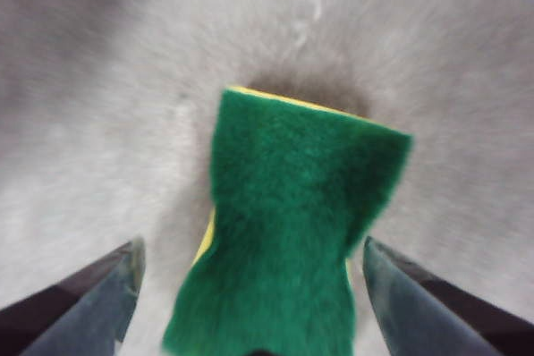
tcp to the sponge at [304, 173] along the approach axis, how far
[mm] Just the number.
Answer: 12
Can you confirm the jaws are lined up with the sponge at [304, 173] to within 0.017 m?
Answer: no
